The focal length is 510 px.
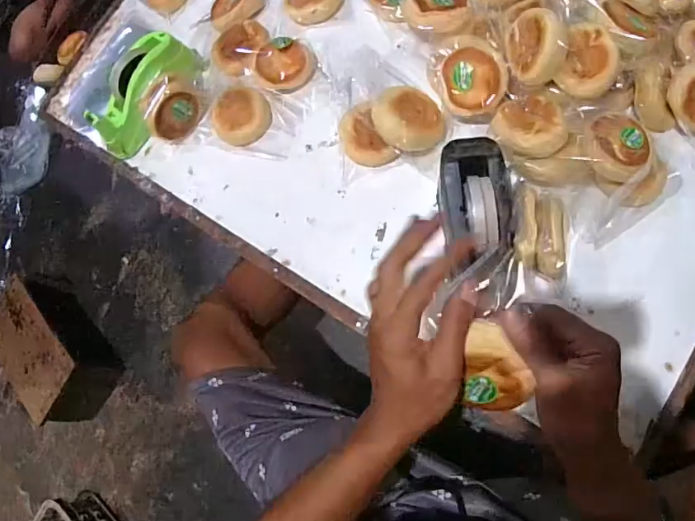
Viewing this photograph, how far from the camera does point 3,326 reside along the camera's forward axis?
82.8 cm

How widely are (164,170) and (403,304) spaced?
525 mm

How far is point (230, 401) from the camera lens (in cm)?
58.1

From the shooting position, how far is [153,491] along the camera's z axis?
88.1 cm

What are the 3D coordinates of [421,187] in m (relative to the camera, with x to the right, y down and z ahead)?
(0.091, -0.092, 0.630)

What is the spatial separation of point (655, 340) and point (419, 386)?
370 millimetres

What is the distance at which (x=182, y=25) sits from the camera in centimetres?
77.4

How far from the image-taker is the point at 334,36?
0.698m

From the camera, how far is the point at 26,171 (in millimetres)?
1072

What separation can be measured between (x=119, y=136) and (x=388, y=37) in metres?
0.419

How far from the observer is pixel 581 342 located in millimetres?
311

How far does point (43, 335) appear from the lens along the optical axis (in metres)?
0.806

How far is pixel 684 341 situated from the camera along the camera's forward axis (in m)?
0.509

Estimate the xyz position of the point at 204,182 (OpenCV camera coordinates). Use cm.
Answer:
(-20.8, -11.5, 71.4)

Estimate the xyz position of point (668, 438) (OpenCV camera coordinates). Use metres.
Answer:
(0.373, 0.200, 0.479)
